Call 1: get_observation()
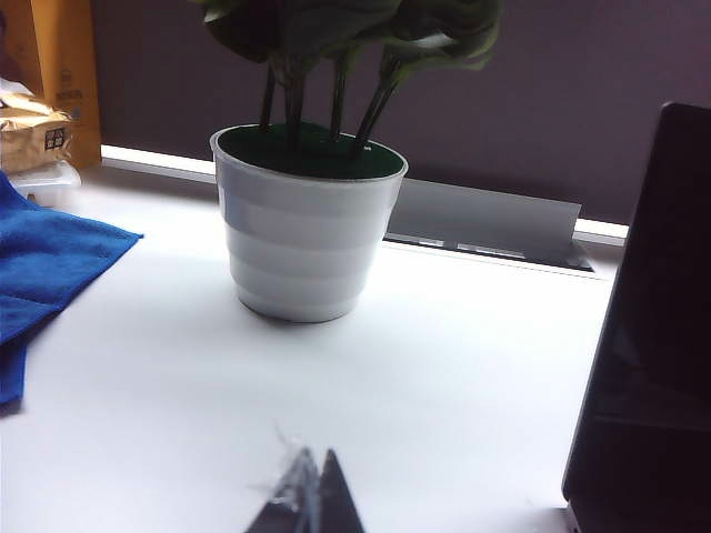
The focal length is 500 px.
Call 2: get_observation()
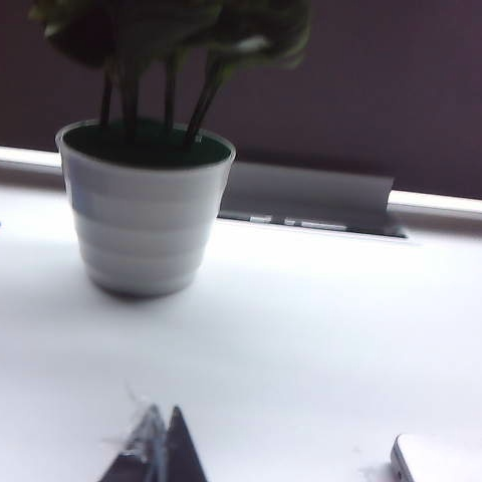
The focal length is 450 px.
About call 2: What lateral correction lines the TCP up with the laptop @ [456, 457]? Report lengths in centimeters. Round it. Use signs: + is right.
+16
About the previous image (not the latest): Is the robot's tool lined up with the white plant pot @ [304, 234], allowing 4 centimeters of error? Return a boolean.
false
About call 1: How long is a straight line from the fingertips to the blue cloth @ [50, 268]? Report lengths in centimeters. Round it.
42
